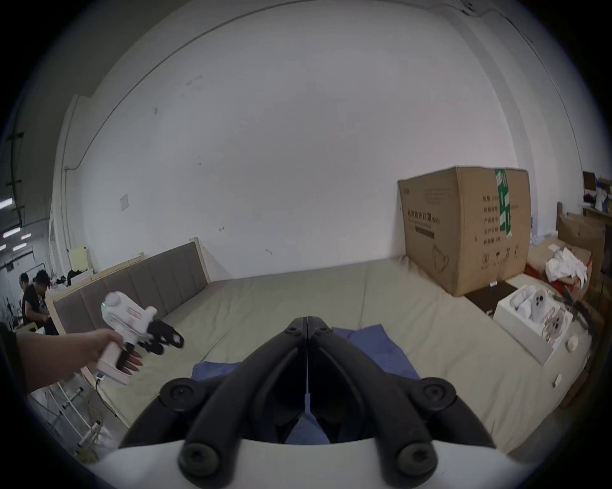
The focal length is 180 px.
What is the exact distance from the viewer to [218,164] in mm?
1138

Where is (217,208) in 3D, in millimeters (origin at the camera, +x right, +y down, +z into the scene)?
(-654, -271, 1214)

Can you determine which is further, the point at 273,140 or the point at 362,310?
the point at 273,140

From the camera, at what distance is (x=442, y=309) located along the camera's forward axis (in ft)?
1.639

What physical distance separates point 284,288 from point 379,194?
821 mm

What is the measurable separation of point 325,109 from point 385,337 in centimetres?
128.4

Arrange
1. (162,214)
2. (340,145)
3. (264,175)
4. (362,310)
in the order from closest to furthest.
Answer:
(362,310) < (340,145) < (264,175) < (162,214)

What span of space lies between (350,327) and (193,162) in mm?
1517

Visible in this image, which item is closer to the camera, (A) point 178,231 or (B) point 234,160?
(B) point 234,160

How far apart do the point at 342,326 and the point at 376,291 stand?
26.8cm

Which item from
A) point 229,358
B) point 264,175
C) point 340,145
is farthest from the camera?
point 264,175

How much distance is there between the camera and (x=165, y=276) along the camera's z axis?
898mm

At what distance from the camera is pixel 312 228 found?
45.94 inches

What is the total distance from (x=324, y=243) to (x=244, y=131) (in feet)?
3.194

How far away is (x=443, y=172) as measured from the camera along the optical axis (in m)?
0.519

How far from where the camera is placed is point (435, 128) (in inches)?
34.58

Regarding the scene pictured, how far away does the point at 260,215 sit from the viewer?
118.9 centimetres

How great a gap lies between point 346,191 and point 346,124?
0.450 meters

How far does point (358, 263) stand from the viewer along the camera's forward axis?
3.724 ft

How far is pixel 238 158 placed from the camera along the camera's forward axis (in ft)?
3.654

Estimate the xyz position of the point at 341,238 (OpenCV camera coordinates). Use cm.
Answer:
(23.0, -4.2, 115.8)

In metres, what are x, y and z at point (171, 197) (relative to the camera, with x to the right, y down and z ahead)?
(-1.158, -0.406, 1.243)
